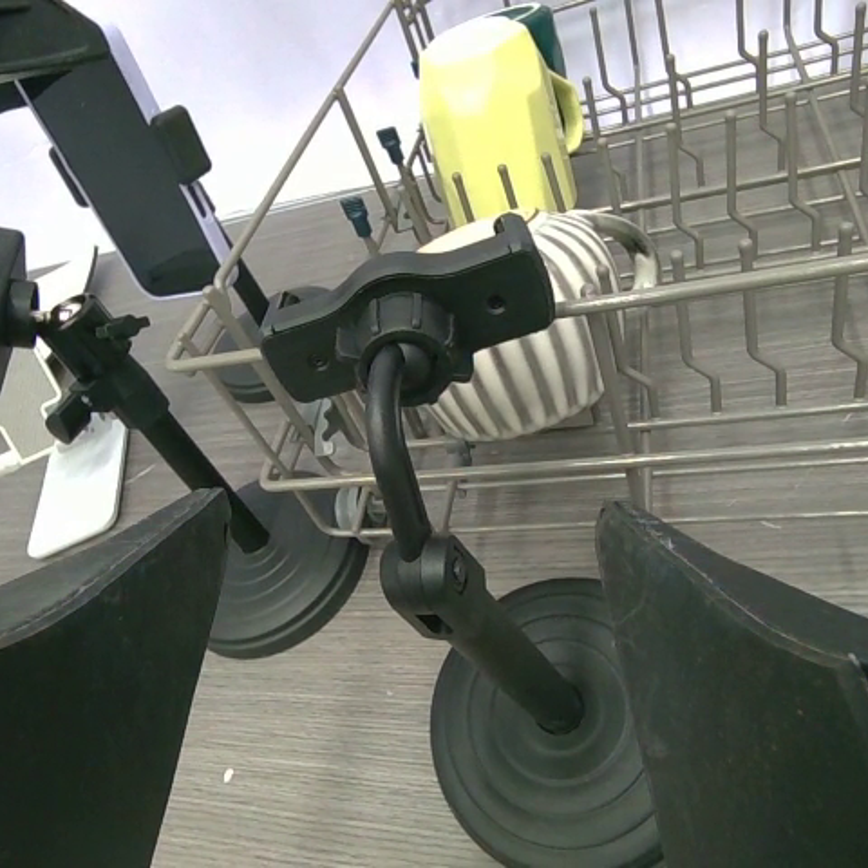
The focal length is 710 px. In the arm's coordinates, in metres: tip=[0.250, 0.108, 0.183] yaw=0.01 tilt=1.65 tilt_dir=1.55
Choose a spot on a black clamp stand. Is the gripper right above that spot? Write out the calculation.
Black clamp stand: at (534, 742)
Where the gripper would land: (440, 568)
Gap right in the image ≈ -0.012 m, ignoring height (the point only appears right of the landing spot because of the viewpoint)
Gap up in the image ≈ 0.011 m, ignoring height (the point only appears below the landing spot because of the viewpoint)
Image right, in the arm's axes = (cos(yaw), sin(yaw)) = (cos(0.01), sin(0.01)) = (1.000, 0.010)
Image up, in the arm's axes = (-sin(yaw), cos(yaw)) = (-0.010, 1.000)
Move = gap right × image right + gap up × image up = -0.012 × (1.000, 0.010) + 0.011 × (-0.010, 1.000) = (-0.012, 0.011) m
New position = tip + move = (0.250, 0.108) + (-0.012, 0.011) = (0.238, 0.119) m
Length of the move = √((-0.012)² + 0.011²) = 0.016 m
Lined up (within 0.02 m)? 0.016 < 0.02, so yes
